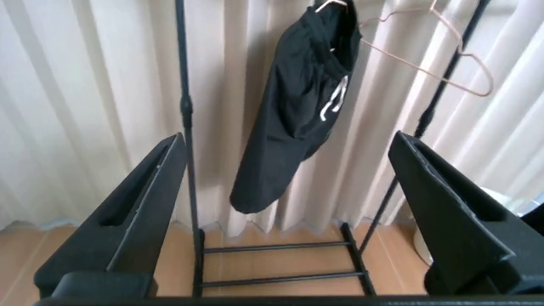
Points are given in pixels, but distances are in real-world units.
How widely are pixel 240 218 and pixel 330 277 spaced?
50.5 centimetres

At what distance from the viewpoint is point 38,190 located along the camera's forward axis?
1.207 m

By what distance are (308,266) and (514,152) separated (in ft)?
3.628

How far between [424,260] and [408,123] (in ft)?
2.399

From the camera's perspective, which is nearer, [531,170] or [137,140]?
[137,140]

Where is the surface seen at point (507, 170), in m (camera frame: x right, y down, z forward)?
(1.181, 0.082, 1.358)

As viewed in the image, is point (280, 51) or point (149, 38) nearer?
point (280, 51)

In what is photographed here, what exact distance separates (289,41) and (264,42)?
0.321 meters

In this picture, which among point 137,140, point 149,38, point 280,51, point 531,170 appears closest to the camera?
point 280,51

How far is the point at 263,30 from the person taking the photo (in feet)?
2.814

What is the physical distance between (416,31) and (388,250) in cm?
107.7

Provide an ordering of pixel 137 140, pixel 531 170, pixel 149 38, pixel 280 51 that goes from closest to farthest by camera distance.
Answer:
pixel 280 51 → pixel 149 38 → pixel 137 140 → pixel 531 170

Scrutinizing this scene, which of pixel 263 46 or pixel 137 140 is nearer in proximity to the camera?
pixel 263 46

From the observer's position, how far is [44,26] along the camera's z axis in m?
0.805

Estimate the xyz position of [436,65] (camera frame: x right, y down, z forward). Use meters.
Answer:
(0.632, -0.332, 1.040)

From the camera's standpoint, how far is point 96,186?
123.6 centimetres

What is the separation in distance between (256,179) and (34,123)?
90.0 centimetres

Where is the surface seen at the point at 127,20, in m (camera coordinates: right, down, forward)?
(-0.416, -0.393, 0.816)

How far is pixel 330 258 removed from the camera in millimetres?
1386

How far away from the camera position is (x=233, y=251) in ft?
4.496

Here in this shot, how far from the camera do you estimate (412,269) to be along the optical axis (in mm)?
1382

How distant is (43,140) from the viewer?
1060 millimetres

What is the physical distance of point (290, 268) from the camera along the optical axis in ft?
4.356
